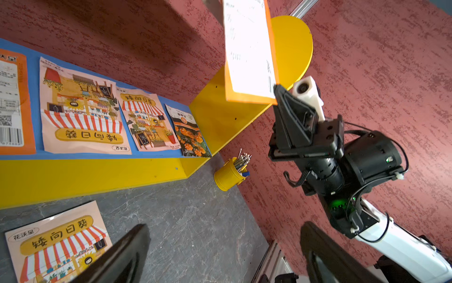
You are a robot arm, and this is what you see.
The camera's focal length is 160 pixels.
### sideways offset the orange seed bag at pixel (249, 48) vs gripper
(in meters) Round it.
0.03 meters right

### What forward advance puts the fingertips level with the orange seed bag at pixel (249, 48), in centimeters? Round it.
~13 centimeters

